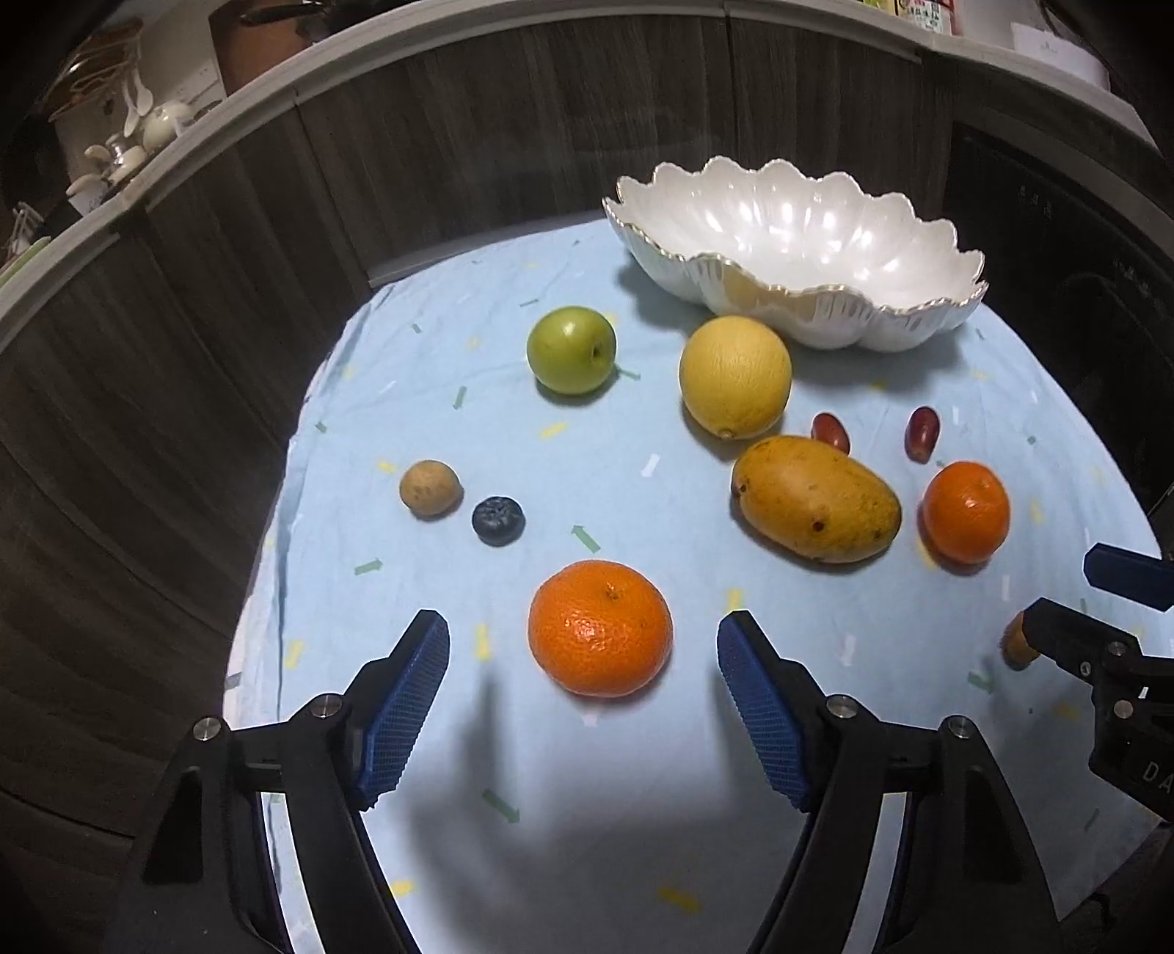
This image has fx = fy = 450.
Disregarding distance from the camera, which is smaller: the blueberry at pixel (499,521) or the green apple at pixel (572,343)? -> The blueberry
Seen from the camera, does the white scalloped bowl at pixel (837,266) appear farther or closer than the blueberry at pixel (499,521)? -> Farther
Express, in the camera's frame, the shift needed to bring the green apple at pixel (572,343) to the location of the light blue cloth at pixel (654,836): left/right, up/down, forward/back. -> 1 inch right / 7 inches down / 4 inches back
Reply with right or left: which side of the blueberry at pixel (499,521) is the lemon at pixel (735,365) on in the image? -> Right
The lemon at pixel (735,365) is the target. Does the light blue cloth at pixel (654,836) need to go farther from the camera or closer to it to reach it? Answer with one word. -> Farther
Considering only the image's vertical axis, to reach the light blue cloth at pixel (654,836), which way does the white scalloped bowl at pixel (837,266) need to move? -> Down
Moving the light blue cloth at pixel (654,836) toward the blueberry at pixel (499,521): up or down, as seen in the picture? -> Up
